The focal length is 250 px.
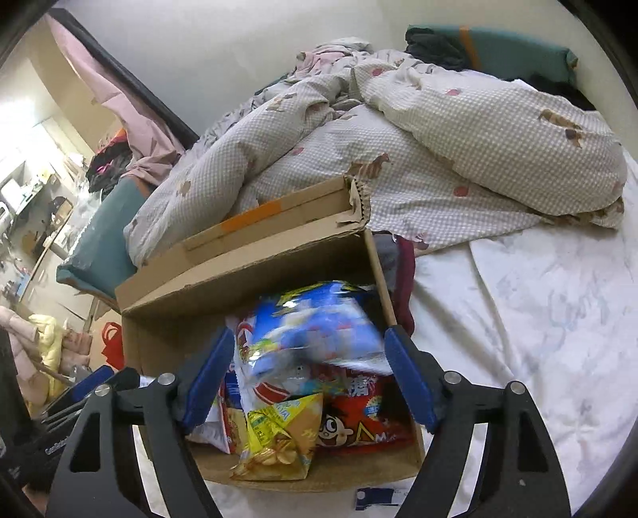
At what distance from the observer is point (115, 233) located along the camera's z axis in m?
0.528

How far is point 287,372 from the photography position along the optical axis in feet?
0.598

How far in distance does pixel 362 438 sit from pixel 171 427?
16.9 cm

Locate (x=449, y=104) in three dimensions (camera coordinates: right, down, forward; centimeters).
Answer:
(18.6, -21.3, 23.5)

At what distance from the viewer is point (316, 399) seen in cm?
16.4

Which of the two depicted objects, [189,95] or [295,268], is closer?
[295,268]

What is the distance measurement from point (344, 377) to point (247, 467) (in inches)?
4.42

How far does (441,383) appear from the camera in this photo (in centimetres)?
6.8

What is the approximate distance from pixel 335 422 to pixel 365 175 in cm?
35.3

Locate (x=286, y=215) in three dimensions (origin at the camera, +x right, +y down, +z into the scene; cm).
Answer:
(-3.2, -7.0, 34.6)

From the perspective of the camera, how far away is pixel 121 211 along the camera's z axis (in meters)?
0.574

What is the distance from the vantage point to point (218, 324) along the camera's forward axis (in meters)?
0.291

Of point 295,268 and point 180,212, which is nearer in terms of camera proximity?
point 295,268

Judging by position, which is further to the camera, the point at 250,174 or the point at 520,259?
the point at 250,174

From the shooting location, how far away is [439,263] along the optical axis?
10.40 inches

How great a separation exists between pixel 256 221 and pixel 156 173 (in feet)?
2.399

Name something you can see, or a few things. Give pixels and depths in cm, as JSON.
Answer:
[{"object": "blue chip bag", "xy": [315, 323], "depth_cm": 14.9}]

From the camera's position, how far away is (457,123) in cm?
23.5
